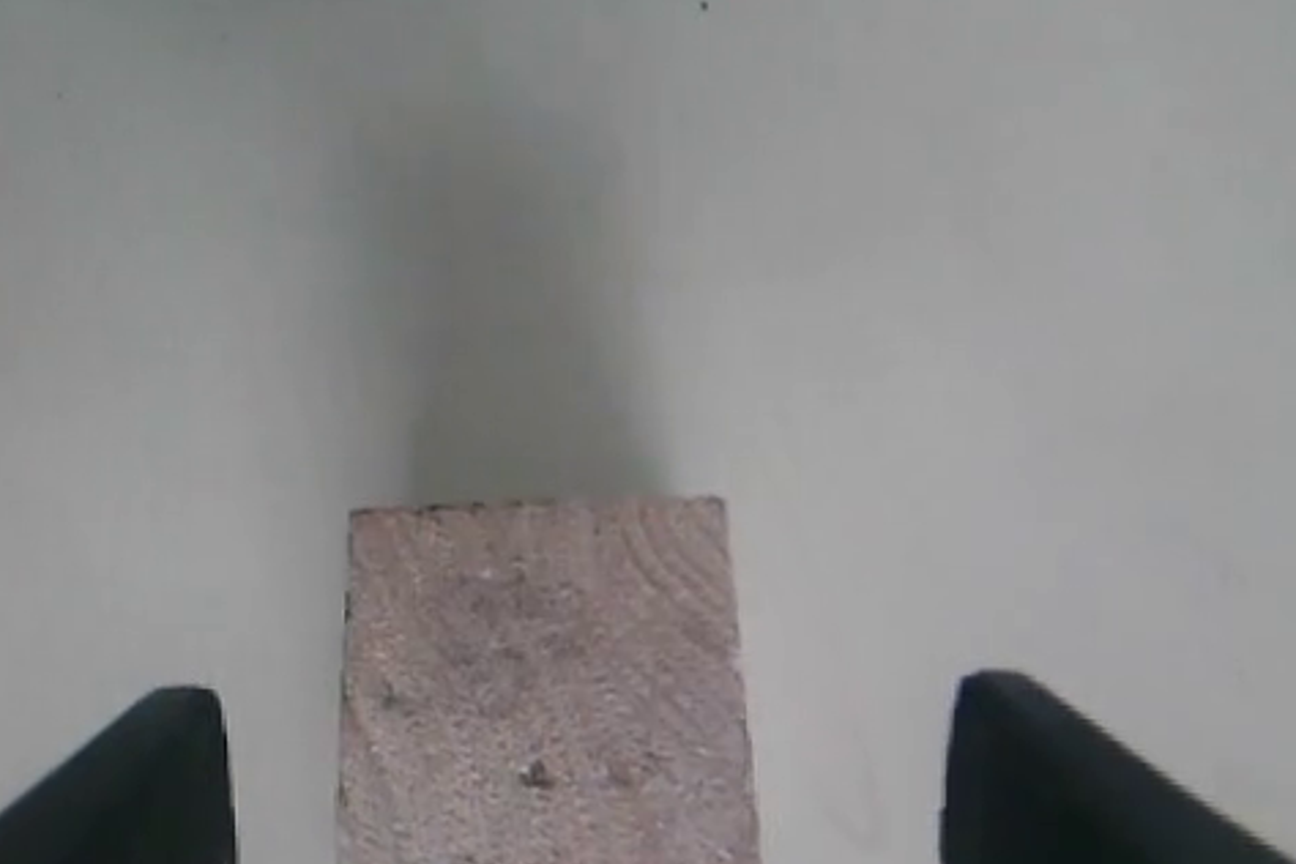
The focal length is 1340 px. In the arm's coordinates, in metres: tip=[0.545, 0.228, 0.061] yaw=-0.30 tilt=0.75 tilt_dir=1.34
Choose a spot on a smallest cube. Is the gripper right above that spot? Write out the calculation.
Smallest cube: pixel (542, 704)
Where the gripper would land: (600, 826)
Error right in the picture ≈ -0.008 m
Error up in the picture ≈ 0.014 m
Picture right, in the arm's axes = (cos(yaw), sin(yaw)) = (cos(-0.30), sin(-0.30)) = (0.955, -0.296)
Picture up, in the arm's axes = (-sin(yaw), cos(yaw)) = (0.296, 0.955)
Move = error right × picture right + error up × picture up = -0.008 × (0.955, -0.296) + 0.014 × (0.296, 0.955) = (-0.003, 0.016) m
Target = tip + move = (0.545, 0.228) + (-0.003, 0.016) = (0.542, 0.244) m
Length of the move = √((-0.003)² + 0.016²) = 0.016 m
Lined up (within 0.02 m)? 0.016 < 0.02, so yes
